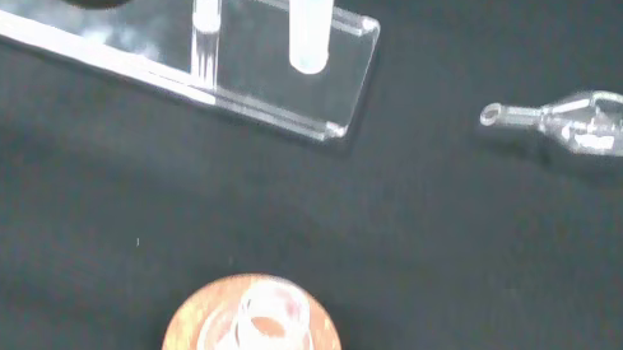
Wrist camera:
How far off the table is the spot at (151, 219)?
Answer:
0.0 centimetres
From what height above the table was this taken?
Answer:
35.0 centimetres
